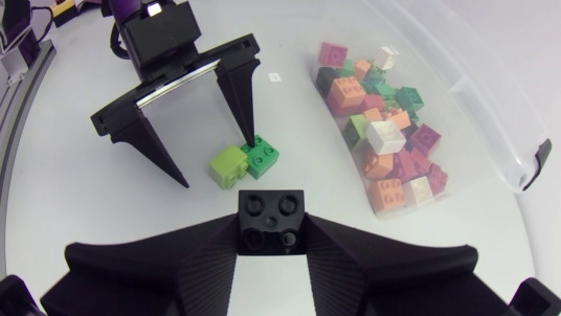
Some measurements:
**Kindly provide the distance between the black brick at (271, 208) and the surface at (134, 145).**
About 5 in.

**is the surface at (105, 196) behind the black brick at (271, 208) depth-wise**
Yes.

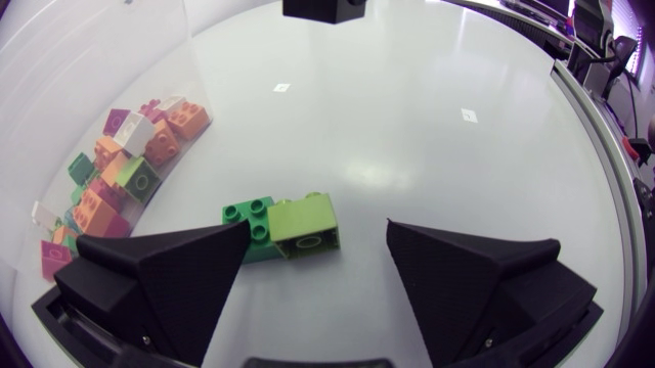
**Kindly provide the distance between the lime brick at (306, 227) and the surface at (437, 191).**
About 4 in.

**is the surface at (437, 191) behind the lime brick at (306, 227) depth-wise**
Yes.

